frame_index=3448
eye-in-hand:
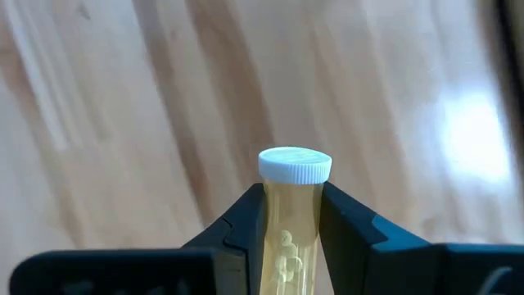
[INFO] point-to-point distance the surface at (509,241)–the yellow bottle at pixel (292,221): 15.8 inches.
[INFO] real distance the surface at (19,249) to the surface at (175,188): 4.7 inches.
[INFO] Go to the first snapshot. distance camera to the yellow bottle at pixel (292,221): 3.7 inches.
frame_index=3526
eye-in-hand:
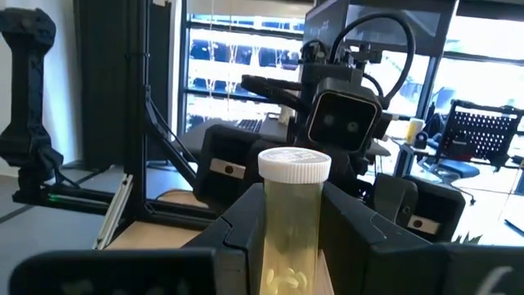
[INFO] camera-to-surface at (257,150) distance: 7.2 inches.
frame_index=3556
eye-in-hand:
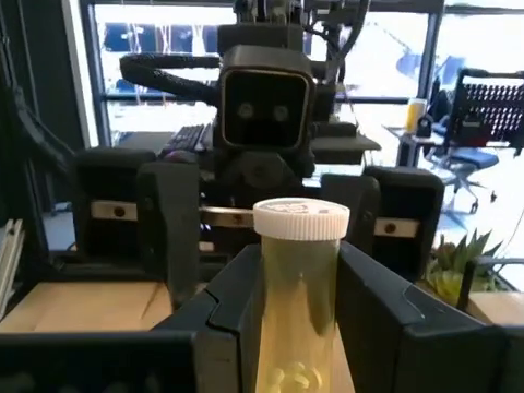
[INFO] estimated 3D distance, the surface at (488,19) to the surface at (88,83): 145.8 inches.
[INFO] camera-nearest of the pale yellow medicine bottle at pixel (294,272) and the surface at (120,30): The pale yellow medicine bottle at pixel (294,272).
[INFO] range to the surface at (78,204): 7.4 inches.
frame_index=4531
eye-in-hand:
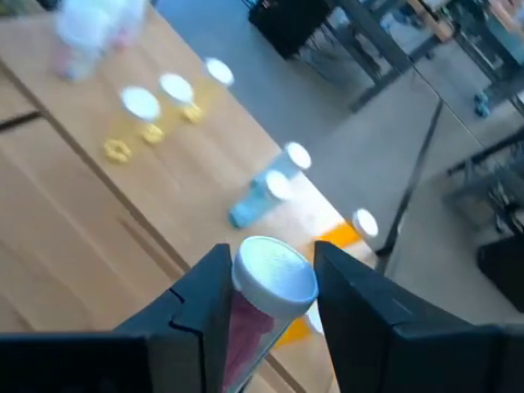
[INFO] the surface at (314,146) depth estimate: 90.5 inches.
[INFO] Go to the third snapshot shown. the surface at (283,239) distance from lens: 3.6 inches.
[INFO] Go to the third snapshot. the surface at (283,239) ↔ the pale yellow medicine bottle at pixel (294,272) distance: 0.4 inches.
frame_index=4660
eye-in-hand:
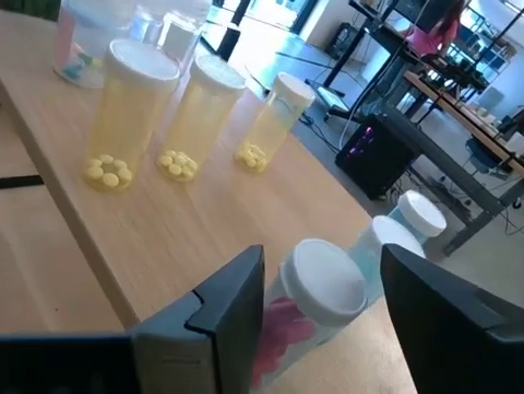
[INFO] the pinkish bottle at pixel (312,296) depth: 3.7 inches.
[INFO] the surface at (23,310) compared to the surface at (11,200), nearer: The surface at (23,310).
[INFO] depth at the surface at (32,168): 13.3 inches.
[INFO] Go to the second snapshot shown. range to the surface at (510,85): 126.7 inches.
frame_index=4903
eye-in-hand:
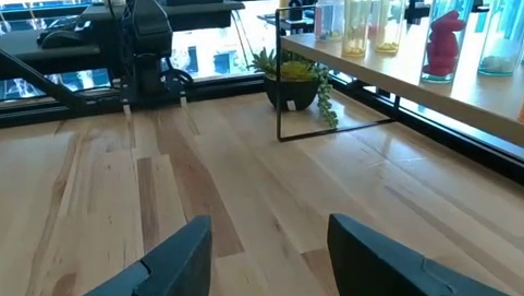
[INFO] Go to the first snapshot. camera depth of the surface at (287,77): 10.2 inches.
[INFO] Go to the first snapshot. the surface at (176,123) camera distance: 9.1 inches.
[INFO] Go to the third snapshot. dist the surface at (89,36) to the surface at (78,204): 139.4 inches.
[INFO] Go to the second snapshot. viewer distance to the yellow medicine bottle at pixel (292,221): 3.7 inches.
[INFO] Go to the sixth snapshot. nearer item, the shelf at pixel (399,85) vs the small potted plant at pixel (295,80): The shelf.
